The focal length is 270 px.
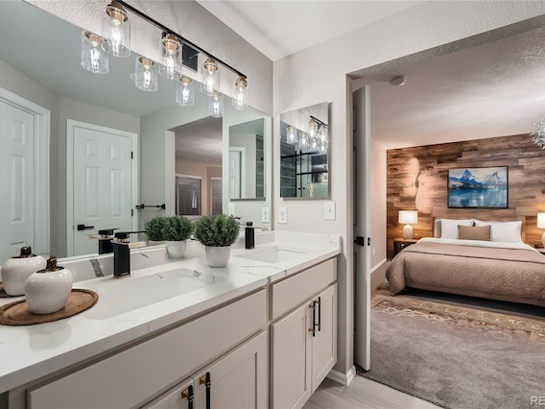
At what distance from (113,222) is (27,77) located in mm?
659

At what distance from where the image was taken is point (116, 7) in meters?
1.20

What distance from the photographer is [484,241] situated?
13.6ft

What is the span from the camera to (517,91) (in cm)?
272

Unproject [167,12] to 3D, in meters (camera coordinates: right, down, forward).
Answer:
(-0.56, -1.03, 1.49)

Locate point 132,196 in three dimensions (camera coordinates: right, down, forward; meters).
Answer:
(-0.71, -0.04, 1.44)

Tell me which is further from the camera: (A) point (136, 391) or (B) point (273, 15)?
(B) point (273, 15)

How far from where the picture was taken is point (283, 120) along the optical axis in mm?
2172

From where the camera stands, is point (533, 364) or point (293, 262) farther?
point (533, 364)

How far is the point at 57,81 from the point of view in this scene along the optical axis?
1183mm

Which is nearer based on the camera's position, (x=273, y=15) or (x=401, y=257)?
(x=273, y=15)

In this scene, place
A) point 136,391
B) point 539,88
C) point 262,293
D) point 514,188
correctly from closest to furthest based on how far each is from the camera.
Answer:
1. point 136,391
2. point 262,293
3. point 539,88
4. point 514,188

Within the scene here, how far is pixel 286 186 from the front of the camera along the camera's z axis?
216 cm

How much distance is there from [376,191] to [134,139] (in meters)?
4.48

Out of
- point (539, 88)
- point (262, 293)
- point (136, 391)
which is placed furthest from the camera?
point (539, 88)

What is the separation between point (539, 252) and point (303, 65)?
14.5 ft

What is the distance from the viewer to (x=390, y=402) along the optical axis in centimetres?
166

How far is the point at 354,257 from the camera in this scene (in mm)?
2040

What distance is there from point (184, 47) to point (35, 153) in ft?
3.10

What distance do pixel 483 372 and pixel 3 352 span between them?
2.65m

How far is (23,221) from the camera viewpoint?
3.61 ft

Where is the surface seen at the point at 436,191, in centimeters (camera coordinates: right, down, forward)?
(317, -25, 508)

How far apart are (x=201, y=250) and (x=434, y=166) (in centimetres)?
504
